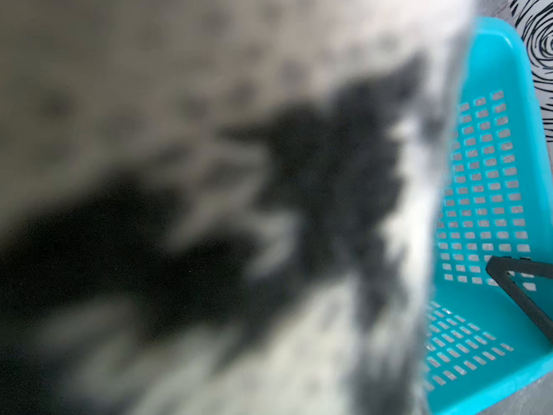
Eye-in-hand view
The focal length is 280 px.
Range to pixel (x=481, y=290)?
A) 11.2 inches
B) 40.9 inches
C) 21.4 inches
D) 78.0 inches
A)
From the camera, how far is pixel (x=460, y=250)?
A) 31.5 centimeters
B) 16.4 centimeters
A)
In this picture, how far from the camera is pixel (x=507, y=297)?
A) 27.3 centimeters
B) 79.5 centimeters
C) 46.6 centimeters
A)
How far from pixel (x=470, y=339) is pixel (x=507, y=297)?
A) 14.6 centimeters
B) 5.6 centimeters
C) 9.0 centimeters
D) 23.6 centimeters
B)
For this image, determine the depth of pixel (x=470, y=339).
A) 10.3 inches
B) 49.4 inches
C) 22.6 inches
A)
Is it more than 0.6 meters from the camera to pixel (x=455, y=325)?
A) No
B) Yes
A)
